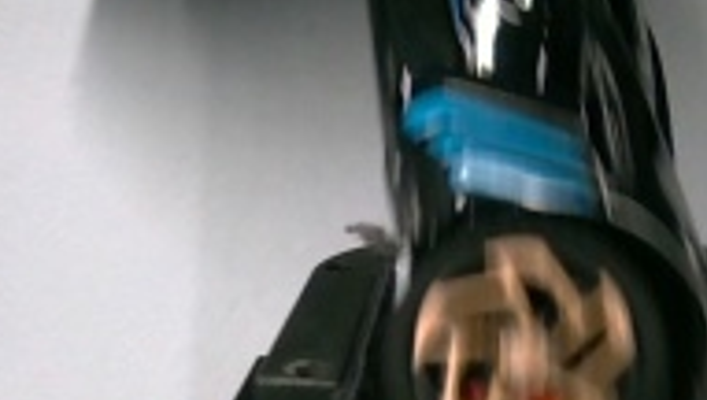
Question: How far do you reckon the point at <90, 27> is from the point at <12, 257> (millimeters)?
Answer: 50 millimeters

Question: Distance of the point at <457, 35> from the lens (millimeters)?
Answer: 76 millimeters

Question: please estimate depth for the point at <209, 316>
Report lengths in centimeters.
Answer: 13.6 centimeters

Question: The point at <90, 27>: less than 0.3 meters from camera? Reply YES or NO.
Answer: YES

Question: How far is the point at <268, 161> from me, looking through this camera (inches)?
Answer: 5.8 inches

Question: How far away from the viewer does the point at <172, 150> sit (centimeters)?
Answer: 15.3 centimeters

